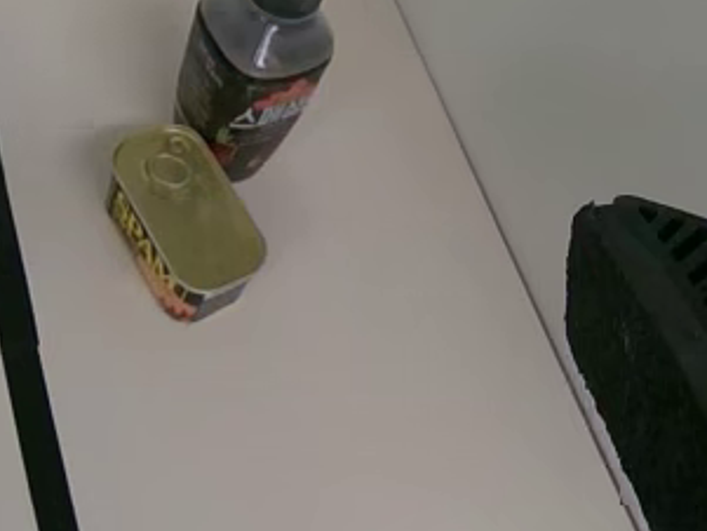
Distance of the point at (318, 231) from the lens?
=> It's about 57.3 cm away.
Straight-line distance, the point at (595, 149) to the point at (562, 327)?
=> About 11.8 cm apart.
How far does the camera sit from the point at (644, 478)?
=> 9.5 cm from the camera.
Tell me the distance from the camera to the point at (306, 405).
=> Looks like 52.1 cm.
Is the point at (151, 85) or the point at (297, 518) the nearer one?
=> The point at (297, 518) is nearer.
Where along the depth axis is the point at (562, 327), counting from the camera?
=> The depth is 58.9 cm.
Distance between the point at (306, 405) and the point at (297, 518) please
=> About 6.0 cm, straight-line.
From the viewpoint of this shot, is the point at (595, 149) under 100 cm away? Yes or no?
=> Yes.
